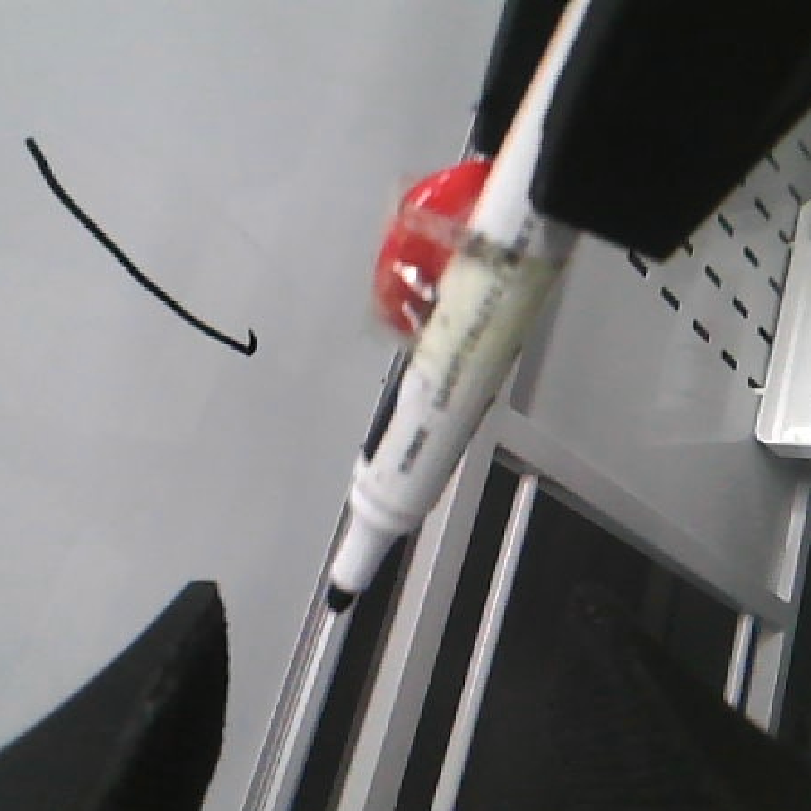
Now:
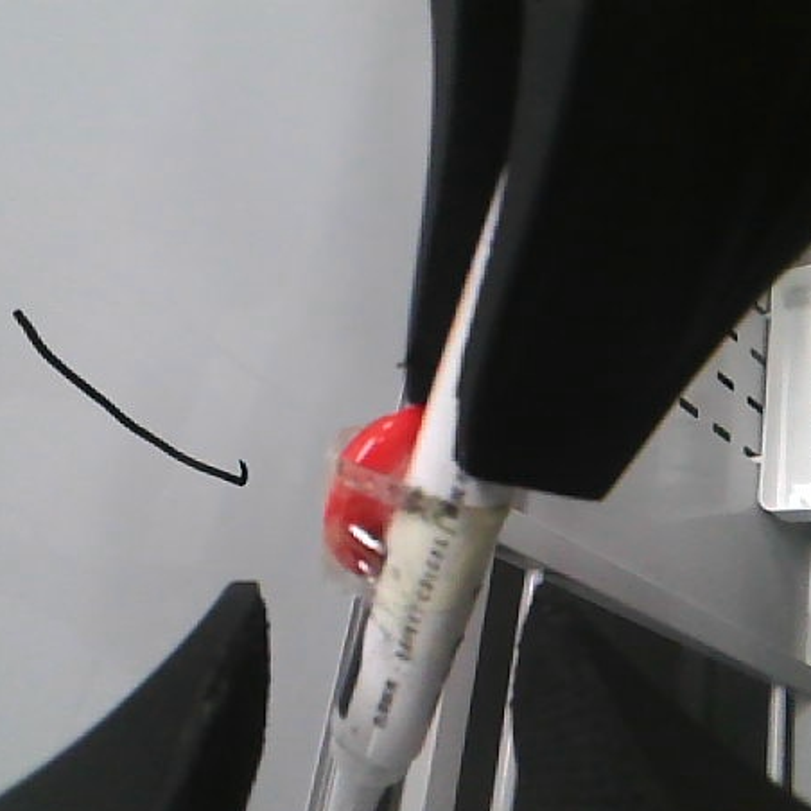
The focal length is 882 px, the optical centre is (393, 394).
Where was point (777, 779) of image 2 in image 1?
[733, 703]
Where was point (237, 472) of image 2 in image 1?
[246, 341]
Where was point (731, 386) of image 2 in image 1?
[744, 314]
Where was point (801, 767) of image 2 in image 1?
[757, 693]
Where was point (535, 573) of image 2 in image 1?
[529, 479]
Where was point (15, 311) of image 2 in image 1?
[27, 139]
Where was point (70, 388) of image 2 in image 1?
[80, 232]
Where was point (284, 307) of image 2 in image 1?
[307, 175]
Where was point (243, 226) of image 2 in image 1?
[271, 82]
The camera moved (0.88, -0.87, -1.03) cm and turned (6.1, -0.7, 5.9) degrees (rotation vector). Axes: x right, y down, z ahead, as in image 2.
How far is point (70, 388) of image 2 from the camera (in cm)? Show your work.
Same point in image 1: (80, 232)
Lens distortion: small
Corrected for the turn = (80, 232) rotated by (-6.1, 0.7, -5.9) degrees = (86, 360)
Disparity in y = 360 - 388 = -28 px
Pixels from centre = 360 - 394 = -34 px
Depth = (focal length * move down - pixels from centre * move ahead) / disparity = (882 * (-0.87) - (-34) * (-1.03)) / (-28) = (-767.34 - 35.02) / (-28) = -802.36 / (-28) = 28.7 cm
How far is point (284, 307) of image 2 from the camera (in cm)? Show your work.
Same point in image 1: (307, 175)
Lens distortion: small
Corrected for the turn = (307, 175) rotated by (-6.1, 0.7, -5.9) degrees = (303, 282)
Disparity in y = 282 - 307 = -25 px
Pixels from centre = 282 - 394 = -112 px
Depth = (focal length * move down - pixels from centre * move ahead) / disparity = (882 * (-0.87) - (-112) * (-1.03)) / (-25) = (-767.34 - 115.36) / (-25) = -882.7 / (-25) = 35.3 cm
